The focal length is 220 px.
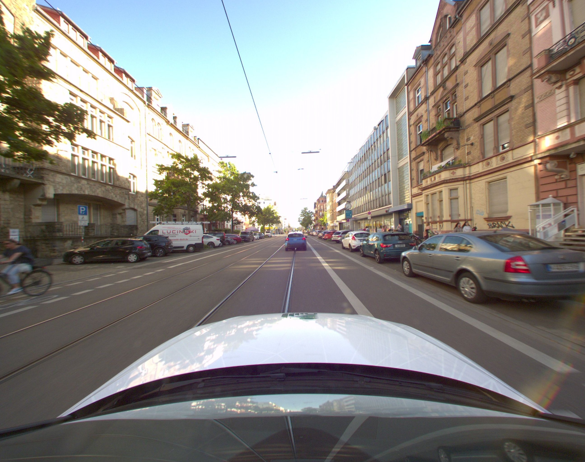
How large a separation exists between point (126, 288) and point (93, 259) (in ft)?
29.1

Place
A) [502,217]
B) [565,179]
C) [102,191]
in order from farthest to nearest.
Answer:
[102,191] > [502,217] > [565,179]

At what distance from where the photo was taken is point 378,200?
3382cm

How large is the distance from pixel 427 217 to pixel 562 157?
31.3 ft

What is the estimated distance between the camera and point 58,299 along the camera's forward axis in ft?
18.6

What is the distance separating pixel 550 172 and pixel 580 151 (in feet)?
4.61

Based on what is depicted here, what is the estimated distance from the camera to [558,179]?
404 inches

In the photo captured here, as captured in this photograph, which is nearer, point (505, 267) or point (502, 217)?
point (505, 267)

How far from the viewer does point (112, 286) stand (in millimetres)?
6621

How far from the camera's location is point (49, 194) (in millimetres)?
14363

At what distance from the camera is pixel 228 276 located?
7504mm

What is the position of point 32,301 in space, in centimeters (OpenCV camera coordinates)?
(-661, 178, 548)

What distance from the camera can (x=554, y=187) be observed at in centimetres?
1044

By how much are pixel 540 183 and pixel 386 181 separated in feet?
66.7

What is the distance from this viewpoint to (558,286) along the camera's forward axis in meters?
3.61

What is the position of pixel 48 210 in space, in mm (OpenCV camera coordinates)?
(-17719, -1352, 15641)

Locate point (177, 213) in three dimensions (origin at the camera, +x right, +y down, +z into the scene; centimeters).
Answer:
(-1592, -210, 2939)

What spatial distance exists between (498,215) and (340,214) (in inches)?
1926

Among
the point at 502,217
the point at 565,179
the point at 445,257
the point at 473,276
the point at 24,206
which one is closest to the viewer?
the point at 473,276

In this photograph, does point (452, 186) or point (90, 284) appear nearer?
point (90, 284)

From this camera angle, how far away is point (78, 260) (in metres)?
12.2

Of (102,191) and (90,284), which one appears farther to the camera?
(102,191)

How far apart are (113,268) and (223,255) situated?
5728mm
